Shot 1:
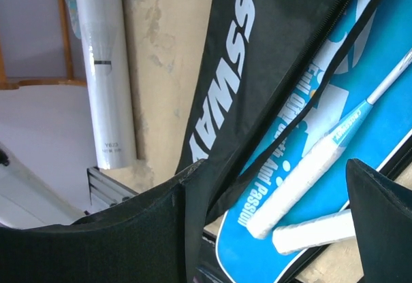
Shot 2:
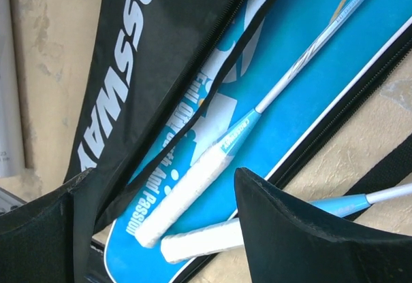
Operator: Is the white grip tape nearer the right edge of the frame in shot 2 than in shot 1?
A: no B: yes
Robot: A
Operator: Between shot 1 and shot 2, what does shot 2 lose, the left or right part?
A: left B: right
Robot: A
